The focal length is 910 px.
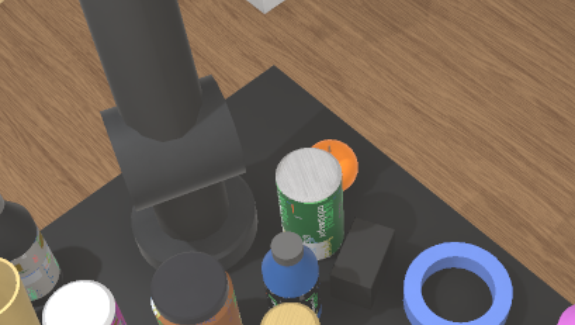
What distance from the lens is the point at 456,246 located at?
94.6 centimetres

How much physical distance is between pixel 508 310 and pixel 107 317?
391mm

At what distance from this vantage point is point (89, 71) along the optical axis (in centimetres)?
213.7

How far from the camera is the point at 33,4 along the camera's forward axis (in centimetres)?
227.9

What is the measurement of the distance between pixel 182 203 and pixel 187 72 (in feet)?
0.494

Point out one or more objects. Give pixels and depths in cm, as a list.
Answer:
- bottle [14, 242]: 87.7 cm
- can [312, 199]: 87.9 cm

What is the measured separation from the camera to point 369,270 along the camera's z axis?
910 mm

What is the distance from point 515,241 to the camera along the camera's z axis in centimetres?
179.3

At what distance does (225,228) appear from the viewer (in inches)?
38.06

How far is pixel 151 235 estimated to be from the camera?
38.11 inches

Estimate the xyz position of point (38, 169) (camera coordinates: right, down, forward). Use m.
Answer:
(-0.534, 0.015, 1.979)

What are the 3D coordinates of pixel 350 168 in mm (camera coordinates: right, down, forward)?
(69, 6, 991)

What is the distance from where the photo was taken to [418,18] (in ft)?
7.109
